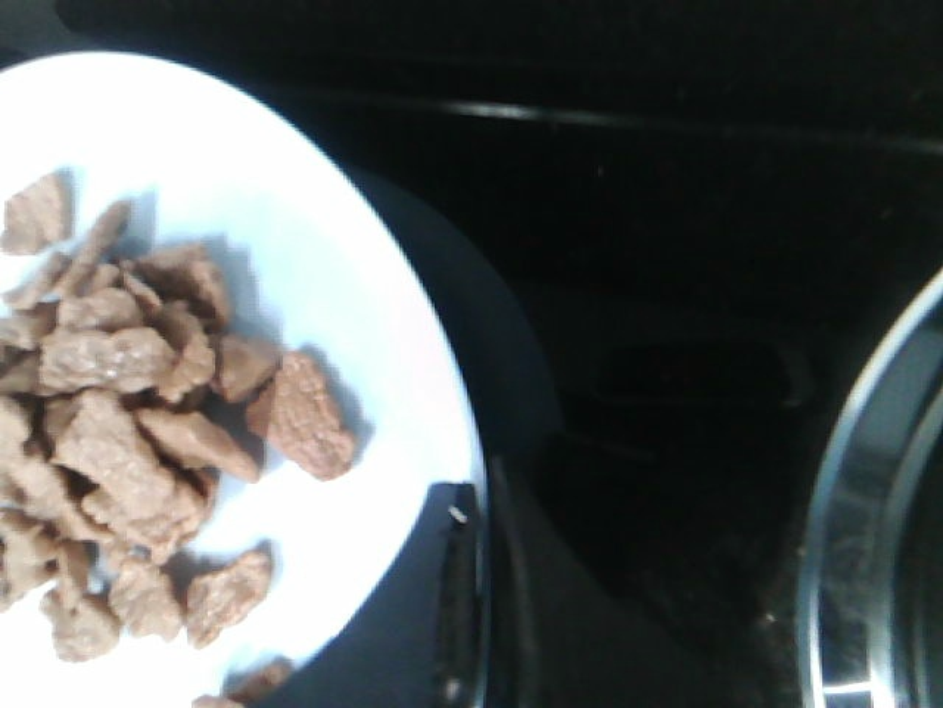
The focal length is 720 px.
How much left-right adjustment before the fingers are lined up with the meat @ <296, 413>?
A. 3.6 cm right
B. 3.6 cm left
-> B
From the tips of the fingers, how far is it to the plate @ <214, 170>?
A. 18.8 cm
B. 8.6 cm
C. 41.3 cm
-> B
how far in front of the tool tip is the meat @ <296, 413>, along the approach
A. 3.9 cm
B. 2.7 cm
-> B
